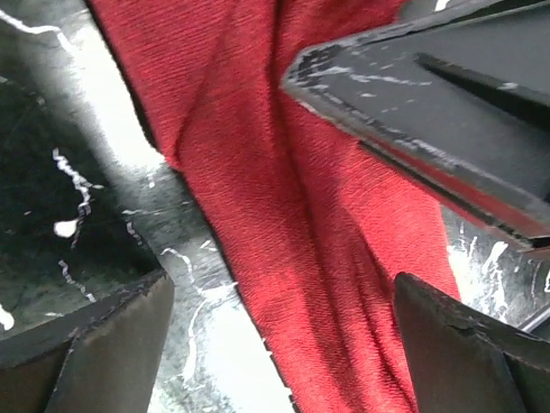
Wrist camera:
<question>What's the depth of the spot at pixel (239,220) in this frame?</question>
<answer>0.151 metres.</answer>
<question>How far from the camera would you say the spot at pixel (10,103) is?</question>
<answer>Depth: 0.115 metres.</answer>
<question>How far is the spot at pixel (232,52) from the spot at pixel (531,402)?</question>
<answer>It comes to 0.112 metres.</answer>
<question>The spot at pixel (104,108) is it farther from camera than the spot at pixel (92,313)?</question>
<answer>Yes</answer>
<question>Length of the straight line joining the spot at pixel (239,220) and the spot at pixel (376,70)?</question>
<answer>0.067 metres or so.</answer>
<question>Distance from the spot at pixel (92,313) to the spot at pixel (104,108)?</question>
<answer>Somewhere around 0.058 metres.</answer>
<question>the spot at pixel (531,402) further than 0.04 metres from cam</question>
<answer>Yes</answer>
